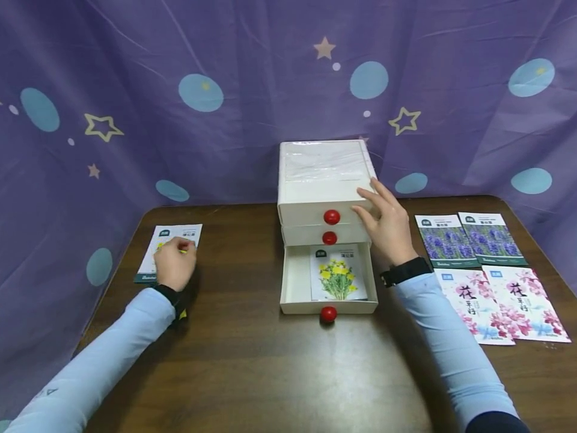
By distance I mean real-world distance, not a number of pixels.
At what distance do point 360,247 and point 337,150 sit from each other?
0.255 meters

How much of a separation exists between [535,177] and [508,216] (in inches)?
4.84

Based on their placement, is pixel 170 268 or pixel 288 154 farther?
pixel 288 154

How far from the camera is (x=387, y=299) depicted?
564mm

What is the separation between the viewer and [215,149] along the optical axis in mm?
616

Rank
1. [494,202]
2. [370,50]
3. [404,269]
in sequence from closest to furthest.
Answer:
[404,269], [370,50], [494,202]

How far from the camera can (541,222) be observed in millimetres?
702

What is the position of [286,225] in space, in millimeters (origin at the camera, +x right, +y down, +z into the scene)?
(-2, 19, 541)

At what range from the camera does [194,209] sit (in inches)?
32.60

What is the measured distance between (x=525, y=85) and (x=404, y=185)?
32.4 cm

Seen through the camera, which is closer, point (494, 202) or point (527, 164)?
point (527, 164)

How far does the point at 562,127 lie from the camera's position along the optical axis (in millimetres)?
518

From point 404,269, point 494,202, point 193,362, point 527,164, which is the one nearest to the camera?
point 404,269

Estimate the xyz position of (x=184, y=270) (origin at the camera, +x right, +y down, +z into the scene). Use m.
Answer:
(-0.180, 0.105, 0.518)

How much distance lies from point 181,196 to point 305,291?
44.7 centimetres

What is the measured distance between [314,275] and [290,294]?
0.223 feet

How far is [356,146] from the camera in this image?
1.924 feet

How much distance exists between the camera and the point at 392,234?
0.430 metres

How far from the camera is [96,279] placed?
24.07 inches

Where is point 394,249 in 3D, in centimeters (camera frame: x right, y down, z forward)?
(16.6, 5.8, 42.8)

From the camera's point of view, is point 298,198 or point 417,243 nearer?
point 298,198

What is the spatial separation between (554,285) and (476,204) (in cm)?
27.7

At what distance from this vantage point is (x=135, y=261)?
692mm
